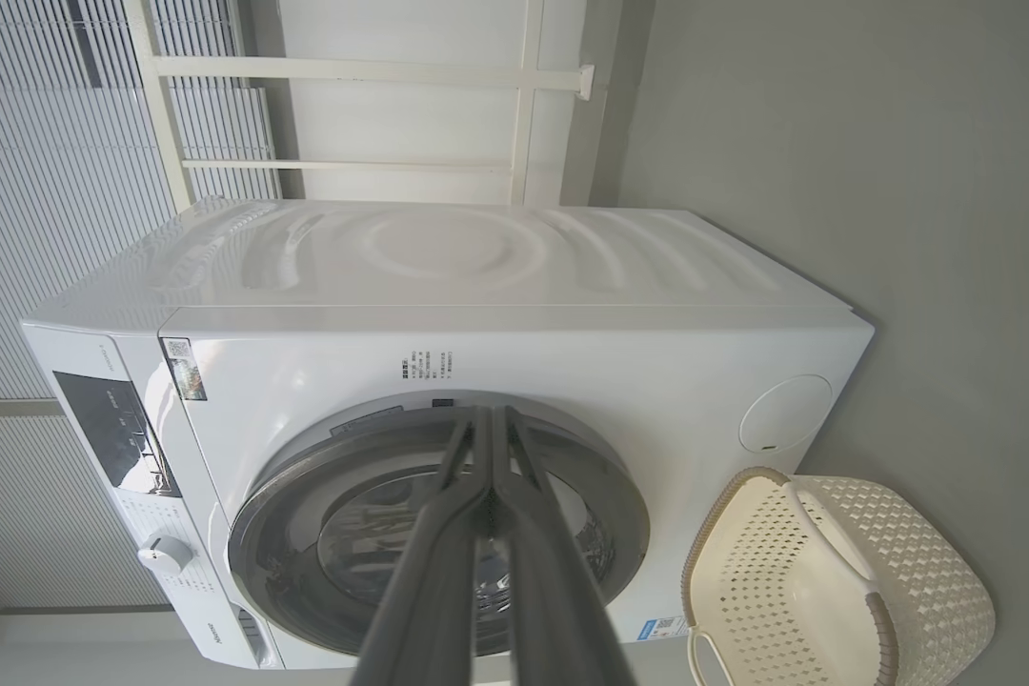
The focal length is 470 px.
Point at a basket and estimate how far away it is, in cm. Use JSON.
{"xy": [837, 598], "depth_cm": 54.7}
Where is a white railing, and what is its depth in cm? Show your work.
Pixel: (523, 77)
Opposite edges: (148, 105), (533, 105)
Span in pixels = 533 − 148 = 385 px
True span ≈ 90.6 cm
Depth = focal length × true span / span in pixels = 470 × 90.6 / 385 = 110.6 cm
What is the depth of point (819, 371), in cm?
49.1
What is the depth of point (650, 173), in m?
0.99
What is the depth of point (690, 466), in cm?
54.9
